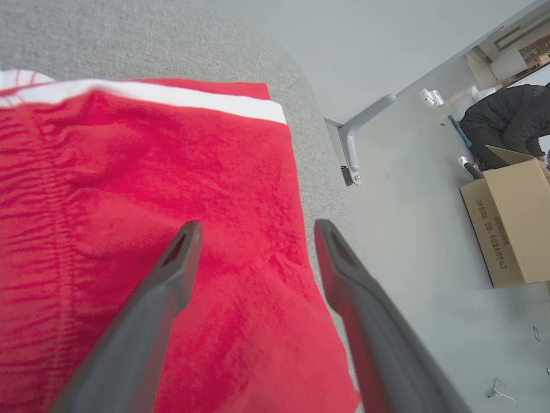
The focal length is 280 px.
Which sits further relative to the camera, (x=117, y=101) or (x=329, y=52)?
(x=329, y=52)

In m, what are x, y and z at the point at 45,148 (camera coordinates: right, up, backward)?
(-0.064, 0.016, -0.072)

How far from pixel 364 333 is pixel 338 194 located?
188mm

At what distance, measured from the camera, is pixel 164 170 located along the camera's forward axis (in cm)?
10.6

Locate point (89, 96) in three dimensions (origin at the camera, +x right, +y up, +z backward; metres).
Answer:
(-0.059, 0.035, -0.083)

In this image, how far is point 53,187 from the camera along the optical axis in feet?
0.240

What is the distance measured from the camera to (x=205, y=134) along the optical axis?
115 mm

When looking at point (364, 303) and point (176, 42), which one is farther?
point (176, 42)

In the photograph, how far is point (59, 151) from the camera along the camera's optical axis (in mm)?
75

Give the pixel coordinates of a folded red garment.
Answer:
[109, 201]

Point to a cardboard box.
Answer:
[521,223]

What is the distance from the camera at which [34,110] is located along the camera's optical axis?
0.071 metres

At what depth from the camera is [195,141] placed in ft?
0.371

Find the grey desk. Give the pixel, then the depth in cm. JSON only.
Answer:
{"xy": [109, 35], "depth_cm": 15.5}

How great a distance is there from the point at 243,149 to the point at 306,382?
103 mm

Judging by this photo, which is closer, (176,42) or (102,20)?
(102,20)

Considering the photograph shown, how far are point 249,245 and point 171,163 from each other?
0.054m

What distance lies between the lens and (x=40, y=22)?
13.0cm

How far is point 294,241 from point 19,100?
12.7 cm

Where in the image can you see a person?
(521,124)

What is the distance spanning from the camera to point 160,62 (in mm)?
173
